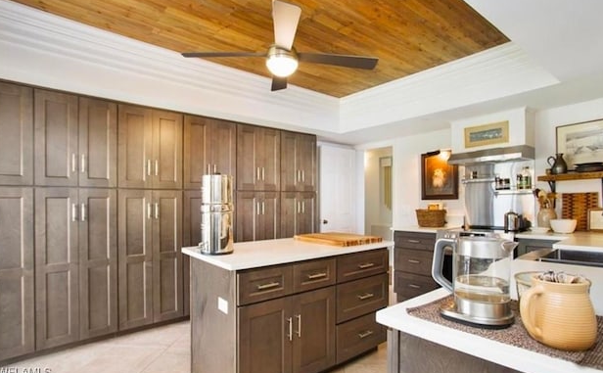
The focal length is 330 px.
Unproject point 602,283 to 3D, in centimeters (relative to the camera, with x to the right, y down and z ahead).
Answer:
(125, 40, 135)

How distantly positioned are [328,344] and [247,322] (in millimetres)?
744

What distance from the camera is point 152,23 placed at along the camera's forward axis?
261 centimetres

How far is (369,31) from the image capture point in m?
2.73

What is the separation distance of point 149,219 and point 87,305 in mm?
909

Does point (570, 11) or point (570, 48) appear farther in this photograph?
point (570, 48)

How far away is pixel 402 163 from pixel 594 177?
2356mm

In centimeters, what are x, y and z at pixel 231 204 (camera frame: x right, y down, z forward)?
(-47, 12, 217)

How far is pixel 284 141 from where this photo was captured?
4.40 metres

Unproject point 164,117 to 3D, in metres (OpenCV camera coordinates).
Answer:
(-1.43, -0.72, 3.40)

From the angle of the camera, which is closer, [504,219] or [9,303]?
[9,303]

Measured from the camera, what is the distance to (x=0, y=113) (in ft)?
8.31

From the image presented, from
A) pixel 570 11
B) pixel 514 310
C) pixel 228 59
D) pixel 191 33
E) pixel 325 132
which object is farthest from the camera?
pixel 325 132

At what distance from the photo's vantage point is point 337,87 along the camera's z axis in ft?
13.4

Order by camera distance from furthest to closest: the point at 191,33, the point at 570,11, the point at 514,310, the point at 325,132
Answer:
the point at 325,132
the point at 191,33
the point at 570,11
the point at 514,310

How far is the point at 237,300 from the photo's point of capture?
186 cm

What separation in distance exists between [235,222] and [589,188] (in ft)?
12.3

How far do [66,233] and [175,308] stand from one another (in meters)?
1.29

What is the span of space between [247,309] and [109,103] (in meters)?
2.41

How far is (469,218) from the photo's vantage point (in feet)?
13.3

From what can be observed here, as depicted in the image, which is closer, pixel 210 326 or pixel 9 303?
pixel 210 326

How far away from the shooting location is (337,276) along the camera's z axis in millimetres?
2371

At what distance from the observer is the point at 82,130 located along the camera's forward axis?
291 centimetres
